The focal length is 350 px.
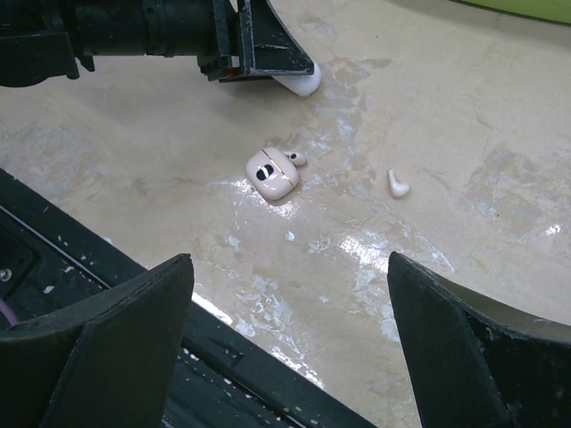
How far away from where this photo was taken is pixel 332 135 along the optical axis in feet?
1.246

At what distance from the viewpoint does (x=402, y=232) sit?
0.344 m

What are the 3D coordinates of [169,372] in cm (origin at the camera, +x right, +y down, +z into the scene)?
(-4.3, 5.3, 12.1)

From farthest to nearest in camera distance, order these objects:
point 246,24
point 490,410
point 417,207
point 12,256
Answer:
point 12,256 > point 417,207 > point 246,24 > point 490,410

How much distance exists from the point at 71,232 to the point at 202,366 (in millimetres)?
215

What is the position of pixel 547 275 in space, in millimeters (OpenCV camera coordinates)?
(233, 52, 317)

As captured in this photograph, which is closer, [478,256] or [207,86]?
[478,256]

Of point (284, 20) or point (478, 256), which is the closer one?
point (478, 256)

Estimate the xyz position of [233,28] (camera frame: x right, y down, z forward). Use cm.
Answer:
(-5.2, -16.8, 30.5)

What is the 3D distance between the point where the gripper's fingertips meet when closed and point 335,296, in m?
0.201

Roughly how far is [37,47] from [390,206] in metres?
0.316

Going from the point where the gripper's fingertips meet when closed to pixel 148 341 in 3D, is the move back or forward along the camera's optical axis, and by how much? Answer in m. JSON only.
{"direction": "back", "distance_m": 0.046}

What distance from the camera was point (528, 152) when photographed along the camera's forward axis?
0.347 m

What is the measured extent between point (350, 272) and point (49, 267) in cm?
32.6

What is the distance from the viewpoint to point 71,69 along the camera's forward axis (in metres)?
0.266

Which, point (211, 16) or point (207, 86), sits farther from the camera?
point (207, 86)

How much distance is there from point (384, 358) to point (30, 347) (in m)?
0.309

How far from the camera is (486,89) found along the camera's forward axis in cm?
37.0

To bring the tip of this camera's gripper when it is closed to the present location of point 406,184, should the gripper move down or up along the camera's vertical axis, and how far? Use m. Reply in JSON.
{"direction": "up", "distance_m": 0.053}

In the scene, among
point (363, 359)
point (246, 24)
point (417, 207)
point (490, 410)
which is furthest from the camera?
point (417, 207)

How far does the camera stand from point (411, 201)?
351mm

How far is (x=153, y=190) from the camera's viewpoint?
392mm

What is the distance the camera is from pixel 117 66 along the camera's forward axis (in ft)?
1.459

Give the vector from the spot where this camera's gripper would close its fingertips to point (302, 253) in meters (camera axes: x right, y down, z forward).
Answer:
(0.012, 0.016, 0.203)

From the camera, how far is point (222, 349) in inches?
13.41

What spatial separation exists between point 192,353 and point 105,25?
0.963 ft

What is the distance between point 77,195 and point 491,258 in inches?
17.64
